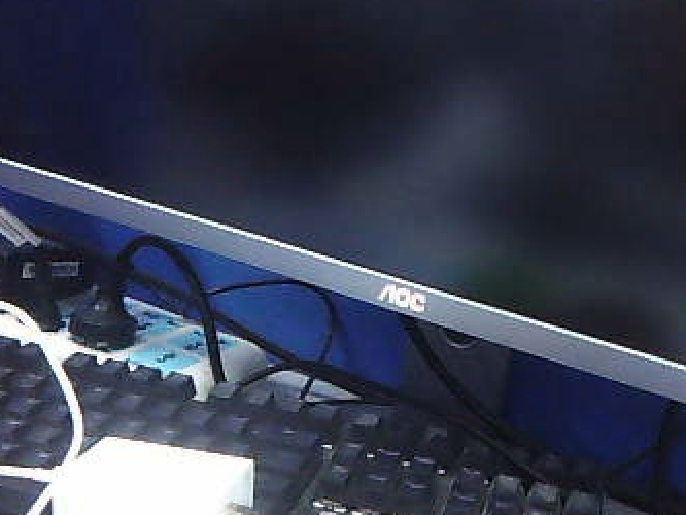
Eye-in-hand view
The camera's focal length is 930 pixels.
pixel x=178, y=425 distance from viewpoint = 498mm
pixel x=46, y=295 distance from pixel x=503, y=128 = 346mm
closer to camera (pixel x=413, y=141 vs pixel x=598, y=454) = Pixel x=413, y=141
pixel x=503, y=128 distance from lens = 401mm
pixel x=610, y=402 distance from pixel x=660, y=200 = 213mm
